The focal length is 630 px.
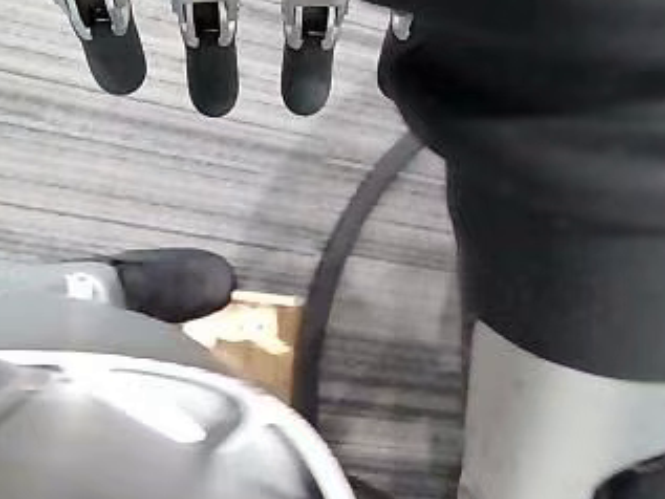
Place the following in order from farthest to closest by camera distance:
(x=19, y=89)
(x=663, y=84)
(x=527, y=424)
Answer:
(x=19, y=89), (x=527, y=424), (x=663, y=84)

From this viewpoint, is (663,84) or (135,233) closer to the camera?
(663,84)

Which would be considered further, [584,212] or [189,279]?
[189,279]

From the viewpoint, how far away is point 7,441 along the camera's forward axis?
0.486 ft

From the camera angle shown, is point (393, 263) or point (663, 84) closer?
point (663, 84)

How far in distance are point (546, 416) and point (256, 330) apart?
0.509m

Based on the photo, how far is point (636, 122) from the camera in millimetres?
55

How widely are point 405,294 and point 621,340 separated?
0.559 meters

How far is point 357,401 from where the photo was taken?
59.3 centimetres

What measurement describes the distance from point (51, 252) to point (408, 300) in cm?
33.1

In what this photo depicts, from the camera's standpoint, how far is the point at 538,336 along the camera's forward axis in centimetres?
6.8

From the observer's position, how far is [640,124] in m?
0.055

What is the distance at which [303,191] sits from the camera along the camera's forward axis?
0.604 metres

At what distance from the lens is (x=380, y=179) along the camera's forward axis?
2.057 feet

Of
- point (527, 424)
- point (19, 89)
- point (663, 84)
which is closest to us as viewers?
point (663, 84)

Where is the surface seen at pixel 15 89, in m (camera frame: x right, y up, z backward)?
(-0.277, 0.140, -0.534)

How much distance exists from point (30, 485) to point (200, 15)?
130 millimetres

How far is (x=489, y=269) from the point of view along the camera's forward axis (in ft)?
0.225

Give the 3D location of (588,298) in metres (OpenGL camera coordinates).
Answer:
(0.025, -0.005, -0.064)

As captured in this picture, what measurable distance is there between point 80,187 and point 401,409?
359 millimetres

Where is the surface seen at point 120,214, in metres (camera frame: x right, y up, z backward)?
(-0.188, 0.031, -0.548)

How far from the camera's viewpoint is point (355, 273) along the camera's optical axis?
0.605 metres

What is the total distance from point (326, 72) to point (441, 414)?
47.4 centimetres
